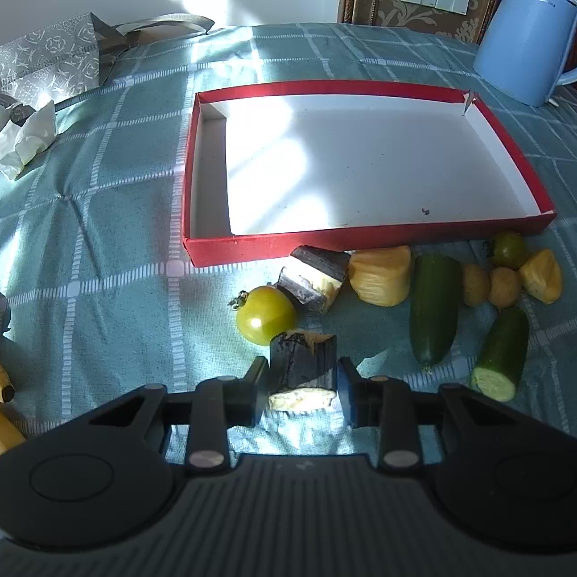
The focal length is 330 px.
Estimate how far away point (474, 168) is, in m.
0.294
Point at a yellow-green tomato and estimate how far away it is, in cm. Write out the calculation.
Pixel: (266, 315)
Edge pixels: (239, 331), (287, 299)
Span in the image = √((287 - 239)² + (331 - 299)²) = 58 px
Real span ≈ 3.4 cm
Distance from the camera = focal length · real span / span in the image = 330 · 3.4 / 58 = 19.3 cm
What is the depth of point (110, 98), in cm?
33.2
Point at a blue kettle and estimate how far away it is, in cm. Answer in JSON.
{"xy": [524, 49], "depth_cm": 34.0}
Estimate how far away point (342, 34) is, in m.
0.450
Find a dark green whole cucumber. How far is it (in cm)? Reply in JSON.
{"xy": [437, 284], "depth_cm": 20.1}
